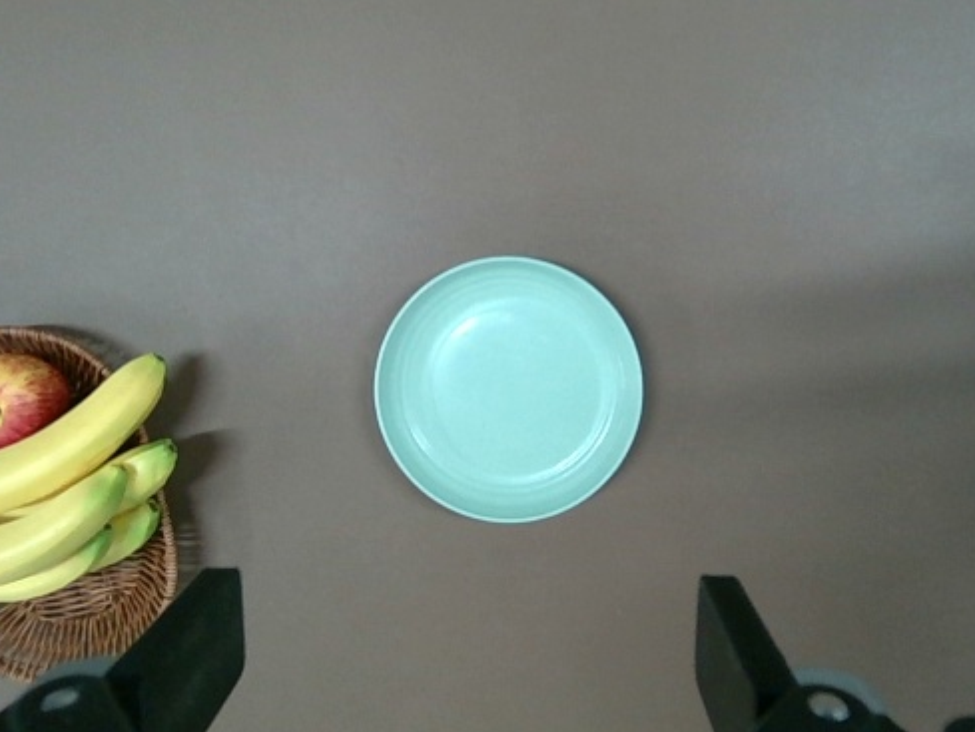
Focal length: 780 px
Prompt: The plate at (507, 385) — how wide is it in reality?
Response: 19.7 cm

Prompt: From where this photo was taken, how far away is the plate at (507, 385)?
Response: 59.0 cm

